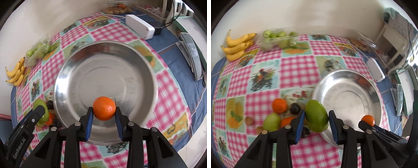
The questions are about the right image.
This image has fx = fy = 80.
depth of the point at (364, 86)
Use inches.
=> 9.6 in
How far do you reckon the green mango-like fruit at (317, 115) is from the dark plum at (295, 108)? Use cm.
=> 8.2 cm
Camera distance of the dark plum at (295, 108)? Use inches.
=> 6.9 in
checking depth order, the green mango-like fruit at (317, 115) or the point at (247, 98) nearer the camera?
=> the green mango-like fruit at (317, 115)
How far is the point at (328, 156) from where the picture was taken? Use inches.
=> 5.9 in
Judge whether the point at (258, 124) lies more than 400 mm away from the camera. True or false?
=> false
